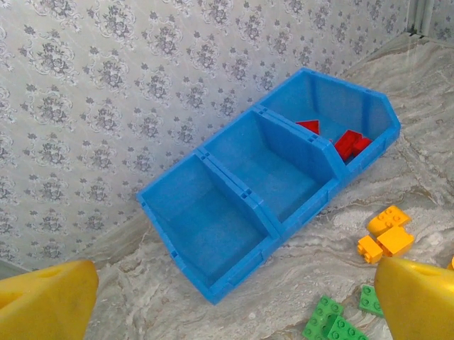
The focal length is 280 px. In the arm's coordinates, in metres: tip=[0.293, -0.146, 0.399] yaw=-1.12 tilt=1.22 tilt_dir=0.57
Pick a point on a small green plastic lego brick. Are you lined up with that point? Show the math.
Small green plastic lego brick: pixel (327, 307)
Going straight down, the gripper lands: below the picture
Offset right in the picture ≈ 0.021 m
Offset up in the picture ≈ 0.092 m
Picture right, in the arm's axes = (cos(yaw), sin(yaw)) = (cos(-1.12), sin(-1.12)) = (0.436, -0.900)
Picture up, in the arm's axes = (-sin(yaw), cos(yaw)) = (0.900, 0.436)
Move = offset right × picture right + offset up × picture up = 0.021 × (0.436, -0.900) + 0.092 × (0.900, 0.436) = (0.092, 0.021) m
New position = tip + move = (0.293, -0.146) + (0.092, 0.021) = (0.385, -0.125) m
Distance to move = √(0.092² + 0.021²) = 0.094 m
Lined up (within 0.02 m)? 0.094 ≥ 0.02, so no
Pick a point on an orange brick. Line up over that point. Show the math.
Orange brick: pixel (369, 249)
Going straight down, the gripper lands: below the picture
Offset right in the picture ≈ 0.101 m
Offset up in the picture ≈ 0.162 m
Picture right, in the arm's axes = (cos(yaw), sin(yaw)) = (cos(-1.12), sin(-1.12)) = (0.436, -0.900)
Picture up, in the arm's axes = (-sin(yaw), cos(yaw)) = (0.900, 0.436)
Move = offset right × picture right + offset up × picture up = 0.101 × (0.436, -0.900) + 0.162 × (0.900, 0.436) = (0.190, -0.020) m
New position = tip + move = (0.293, -0.146) + (0.190, -0.020) = (0.483, -0.166) m
Distance to move = √(0.190² + (-0.020)²) = 0.191 m
Lined up before the move (within 0.02 m)? 0.191 ≥ 0.02, so no
